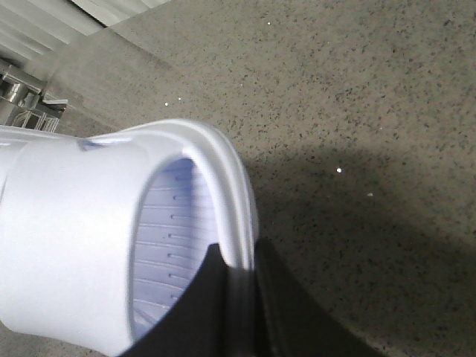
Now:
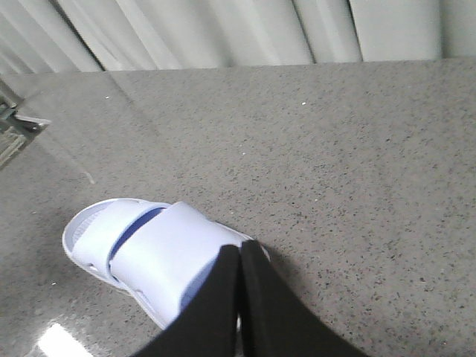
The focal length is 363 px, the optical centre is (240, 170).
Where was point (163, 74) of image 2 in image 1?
[155, 12]
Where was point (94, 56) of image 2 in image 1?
[89, 14]
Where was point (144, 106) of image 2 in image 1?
[141, 59]
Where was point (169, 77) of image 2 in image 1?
[160, 15]
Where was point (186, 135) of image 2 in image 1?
[182, 85]
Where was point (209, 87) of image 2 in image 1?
[200, 13]
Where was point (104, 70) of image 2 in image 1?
[105, 26]
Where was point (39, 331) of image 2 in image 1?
hidden
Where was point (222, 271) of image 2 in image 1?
on the gripper
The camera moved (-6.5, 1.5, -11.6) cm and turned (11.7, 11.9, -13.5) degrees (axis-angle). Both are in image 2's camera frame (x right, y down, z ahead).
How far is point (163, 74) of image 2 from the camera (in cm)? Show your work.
Match in image 1: (155, 12)
Lens distortion: small
Corrected for the turn = (155, 12) rotated by (-11.7, -11.9, 13.5) degrees = (112, 63)
Shift in x = 112 − 163 = -51 px
Pixels from centre = 112 − 240 = -128 px
Depth = (focal length × move right − pixels from centre × move ahead) ÷ shift = (363 × (-6.5) − (-128) × (-11.6)) ÷ (-51) = (-2359.5 − 1484.8) ÷ (-51) = -3844.3 ÷ (-51) = 75.4 cm
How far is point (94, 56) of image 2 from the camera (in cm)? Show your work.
Match in image 1: (89, 14)
Lens distortion: small
Corrected for the turn = (89, 14) rotated by (-11.7, -11.9, 13.5) degrees = (43, 45)
Shift in x = 43 − 94 = -51 px
Pixels from centre = 43 − 240 = -197 px
Depth = (focal length × move right − pixels from centre × move ahead) ÷ shift = (363 × (-6.5) − (-197) × (-11.6)) ÷ (-51) = (-2359.5 − 2285.2) ÷ (-51) = -4644.7 ÷ (-51) = 91.1 cm
